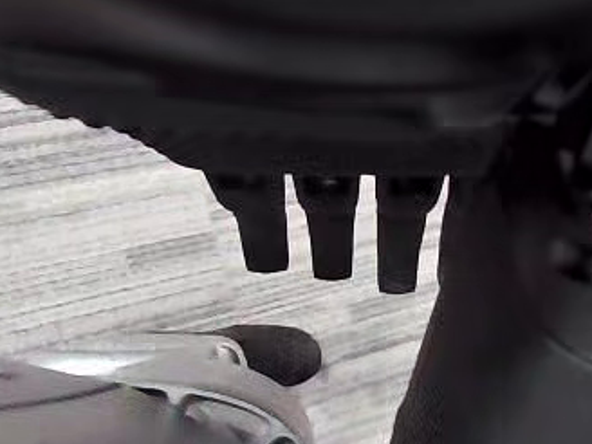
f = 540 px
Pixel (55, 201) sits 61 cm from the camera.
In this image, the depth of pixel (51, 347) is roughly 58 cm.
The picture puts pixel (159, 244) at a depth of 61 cm.
The distance between the camera and pixel (459, 387) comes out to 8 cm.
Measured from the camera, pixel (499, 132) is 6 cm away.
Pixel (51, 347) lies at a distance from pixel (159, 244) of about 15 cm.
Taking depth into account, pixel (502, 112) and pixel (459, 387) are 4 cm apart.
As far as I can tell, pixel (479, 282) is 7 cm from the camera.
